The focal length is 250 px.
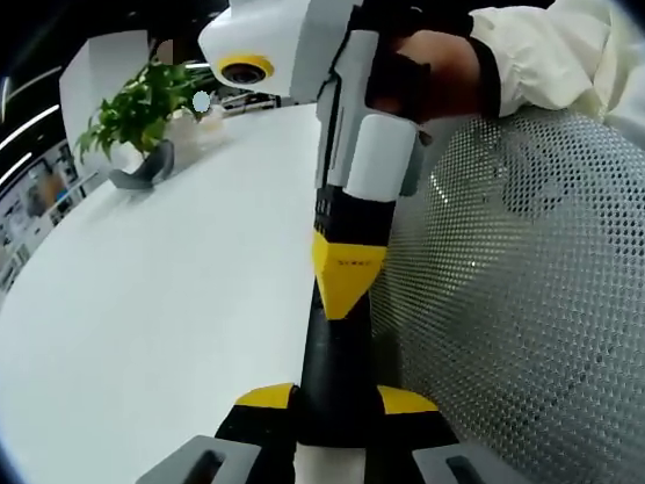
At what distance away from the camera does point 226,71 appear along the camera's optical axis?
8.9 centimetres

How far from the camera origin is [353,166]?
7.6cm

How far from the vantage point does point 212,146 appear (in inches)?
24.48

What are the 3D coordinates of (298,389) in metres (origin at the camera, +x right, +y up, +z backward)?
(-0.012, -0.067, -0.098)

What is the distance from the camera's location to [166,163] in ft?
1.51

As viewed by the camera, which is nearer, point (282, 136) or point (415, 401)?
point (415, 401)

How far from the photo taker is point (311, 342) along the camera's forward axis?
122 mm

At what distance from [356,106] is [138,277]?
261 millimetres

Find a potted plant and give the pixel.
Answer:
(135, 112)

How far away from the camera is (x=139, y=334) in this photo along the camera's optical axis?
0.15 meters

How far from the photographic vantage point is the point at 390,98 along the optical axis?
0.235 feet

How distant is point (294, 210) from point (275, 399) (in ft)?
0.69

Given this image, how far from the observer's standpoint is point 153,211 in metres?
0.33

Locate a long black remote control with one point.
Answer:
(333, 366)

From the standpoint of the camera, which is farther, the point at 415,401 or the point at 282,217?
the point at 282,217

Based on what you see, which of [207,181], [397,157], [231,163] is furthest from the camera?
[231,163]

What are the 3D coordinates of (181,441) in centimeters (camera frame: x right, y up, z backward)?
(-8.6, -11.2, -8.8)

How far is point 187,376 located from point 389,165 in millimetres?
164

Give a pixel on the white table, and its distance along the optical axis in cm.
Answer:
(153, 313), 16.8 cm

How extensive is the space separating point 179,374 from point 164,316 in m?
0.06
